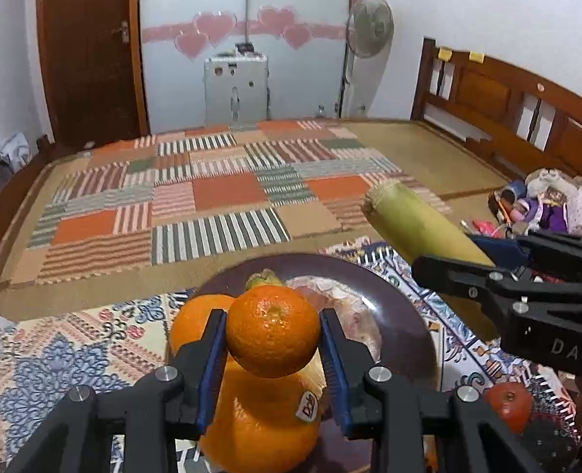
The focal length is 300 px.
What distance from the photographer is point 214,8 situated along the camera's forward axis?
1.464m

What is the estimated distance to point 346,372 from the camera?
0.080 meters

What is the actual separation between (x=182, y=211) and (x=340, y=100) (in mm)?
1791

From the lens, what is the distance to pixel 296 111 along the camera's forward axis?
211.1cm

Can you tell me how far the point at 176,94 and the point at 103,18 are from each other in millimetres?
1081

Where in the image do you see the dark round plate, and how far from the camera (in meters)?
[401, 317], 0.225 meters

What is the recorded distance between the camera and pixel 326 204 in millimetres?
747

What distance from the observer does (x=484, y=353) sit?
0.217 meters

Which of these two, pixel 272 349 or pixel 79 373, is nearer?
pixel 272 349

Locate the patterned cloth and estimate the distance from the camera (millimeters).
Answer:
[46,366], 177 millimeters

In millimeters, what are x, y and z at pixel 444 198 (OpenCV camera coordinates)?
(481, -118, 842)

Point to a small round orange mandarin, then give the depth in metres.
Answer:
[273,330], 0.098 metres

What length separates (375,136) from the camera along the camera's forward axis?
1221 mm

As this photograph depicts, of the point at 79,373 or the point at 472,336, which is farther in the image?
the point at 472,336

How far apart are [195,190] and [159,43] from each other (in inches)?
56.85

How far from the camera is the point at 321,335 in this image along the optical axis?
0.356ft

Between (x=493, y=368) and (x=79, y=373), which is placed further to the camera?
(x=493, y=368)

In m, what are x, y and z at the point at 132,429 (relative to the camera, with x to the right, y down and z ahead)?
(-0.036, 0.044, 0.050)

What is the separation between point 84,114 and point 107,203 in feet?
6.601

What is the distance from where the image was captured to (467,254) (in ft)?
0.465
